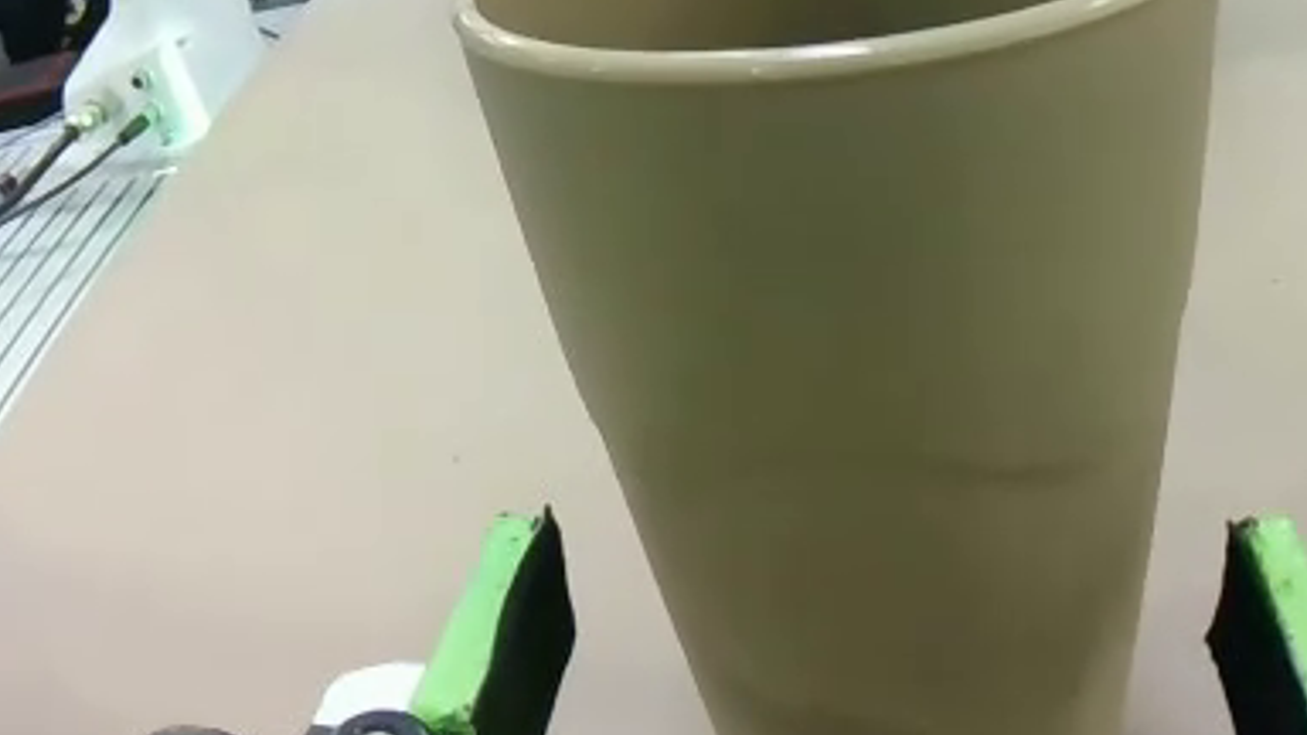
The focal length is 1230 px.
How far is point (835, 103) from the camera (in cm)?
10.7
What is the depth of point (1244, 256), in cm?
36.2
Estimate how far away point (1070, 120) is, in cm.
11.2
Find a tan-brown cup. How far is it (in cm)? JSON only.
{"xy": [849, 120], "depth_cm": 10.7}
